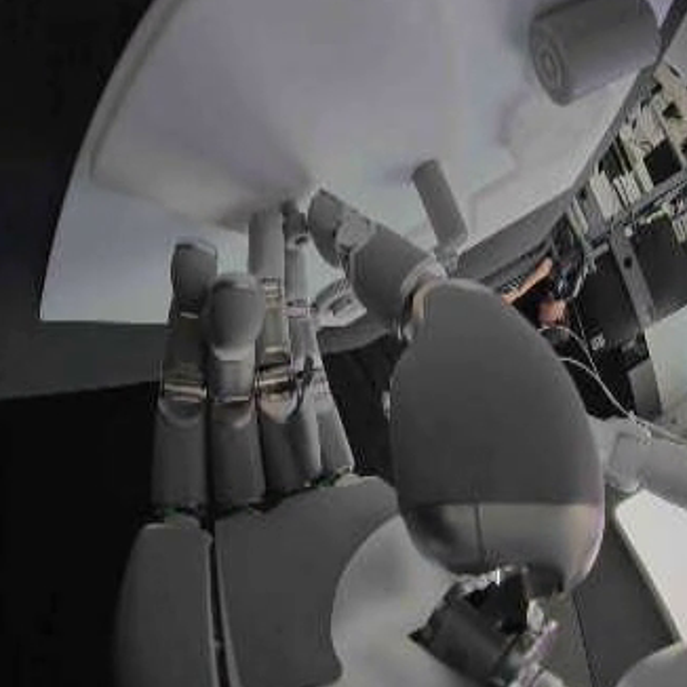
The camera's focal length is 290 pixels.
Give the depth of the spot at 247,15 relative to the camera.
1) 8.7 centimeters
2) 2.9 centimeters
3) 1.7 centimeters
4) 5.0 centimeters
4) 5.0 centimeters
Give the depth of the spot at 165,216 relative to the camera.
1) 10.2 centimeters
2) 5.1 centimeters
1) 10.2 centimeters
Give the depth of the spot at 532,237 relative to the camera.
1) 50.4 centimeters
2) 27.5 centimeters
1) 50.4 centimeters
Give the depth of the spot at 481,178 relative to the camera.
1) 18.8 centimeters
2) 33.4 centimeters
1) 18.8 centimeters
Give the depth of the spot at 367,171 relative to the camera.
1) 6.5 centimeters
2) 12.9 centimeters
2) 12.9 centimeters
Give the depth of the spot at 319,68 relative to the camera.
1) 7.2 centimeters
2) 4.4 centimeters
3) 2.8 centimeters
1) 7.2 centimeters
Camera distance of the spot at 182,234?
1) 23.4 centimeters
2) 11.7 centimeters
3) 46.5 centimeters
2) 11.7 centimeters
